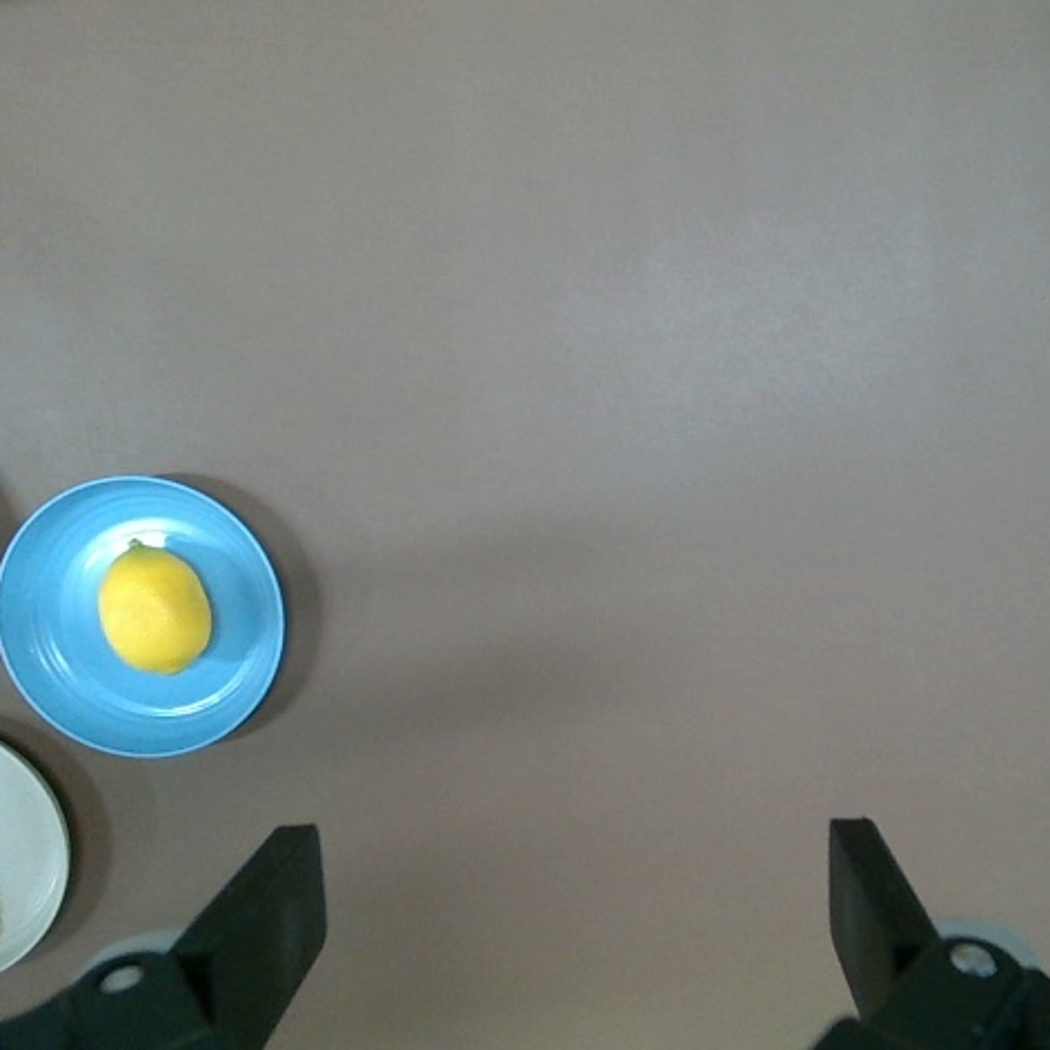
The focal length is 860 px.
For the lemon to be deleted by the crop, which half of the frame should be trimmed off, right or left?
left
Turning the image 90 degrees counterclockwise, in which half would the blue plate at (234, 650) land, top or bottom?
bottom
